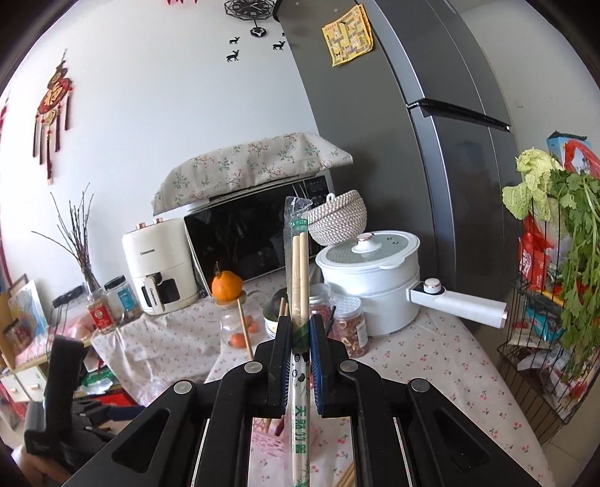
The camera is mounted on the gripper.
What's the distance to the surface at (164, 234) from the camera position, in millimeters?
Roughly 624 millimeters from the viewpoint.
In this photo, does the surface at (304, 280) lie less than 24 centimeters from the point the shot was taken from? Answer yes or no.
Yes.
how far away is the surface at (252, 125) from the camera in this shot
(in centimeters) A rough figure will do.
Roughly 86 centimeters from the viewpoint.
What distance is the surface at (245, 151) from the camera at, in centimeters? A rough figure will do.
57 centimeters, roughly.
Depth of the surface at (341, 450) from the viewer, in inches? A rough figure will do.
That's 10 inches.
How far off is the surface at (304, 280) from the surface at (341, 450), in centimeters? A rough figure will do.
Roughly 29 centimeters in a straight line.
